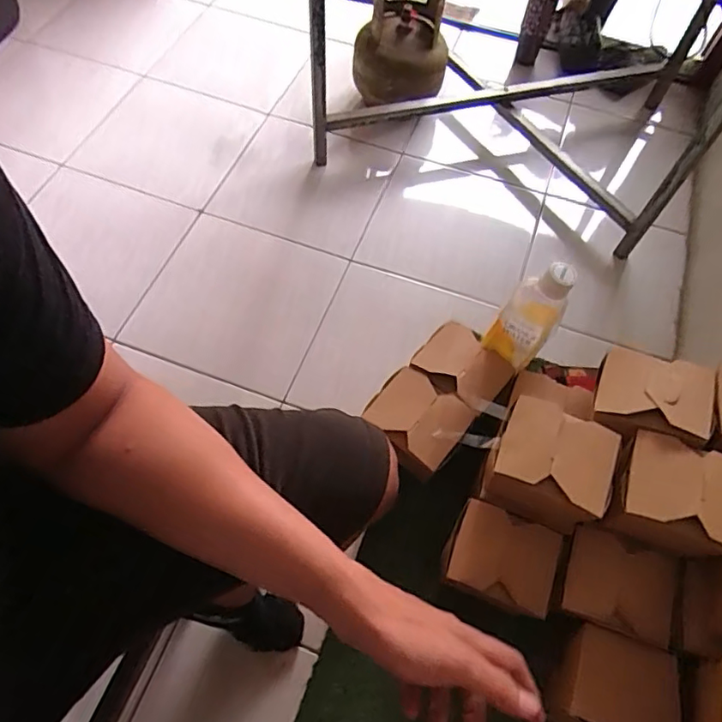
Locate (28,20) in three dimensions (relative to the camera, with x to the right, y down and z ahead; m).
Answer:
(-1.101, -1.130, 1.810)

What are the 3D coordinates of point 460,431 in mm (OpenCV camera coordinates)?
(100, 71, 549)

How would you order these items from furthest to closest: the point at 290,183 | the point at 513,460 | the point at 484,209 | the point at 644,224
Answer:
the point at 484,209 > the point at 290,183 > the point at 644,224 > the point at 513,460

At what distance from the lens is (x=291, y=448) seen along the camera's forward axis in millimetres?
507

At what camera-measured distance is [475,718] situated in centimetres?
44.2

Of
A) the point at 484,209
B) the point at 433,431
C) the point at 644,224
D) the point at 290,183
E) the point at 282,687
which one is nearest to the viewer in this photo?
the point at 433,431

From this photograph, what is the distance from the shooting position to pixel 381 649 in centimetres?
38.3

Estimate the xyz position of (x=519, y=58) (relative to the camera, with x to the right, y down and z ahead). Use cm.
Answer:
(54.1, -103.3, 186.7)

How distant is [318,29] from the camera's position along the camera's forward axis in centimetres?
117.1

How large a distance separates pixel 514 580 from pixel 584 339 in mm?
876

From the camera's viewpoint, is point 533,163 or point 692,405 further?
point 533,163

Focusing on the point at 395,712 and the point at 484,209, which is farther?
the point at 484,209

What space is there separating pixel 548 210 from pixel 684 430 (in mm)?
1224

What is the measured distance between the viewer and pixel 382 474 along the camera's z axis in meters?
0.51

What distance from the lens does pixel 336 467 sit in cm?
50.6

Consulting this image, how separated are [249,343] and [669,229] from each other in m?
1.11

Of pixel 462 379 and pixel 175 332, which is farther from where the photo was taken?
pixel 175 332

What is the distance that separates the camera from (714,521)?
45.0cm

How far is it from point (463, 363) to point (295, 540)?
0.29 meters

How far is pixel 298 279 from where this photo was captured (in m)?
1.30

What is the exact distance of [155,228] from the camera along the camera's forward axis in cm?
137.7

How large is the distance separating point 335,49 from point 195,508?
5.811ft

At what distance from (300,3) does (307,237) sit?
2.843 ft
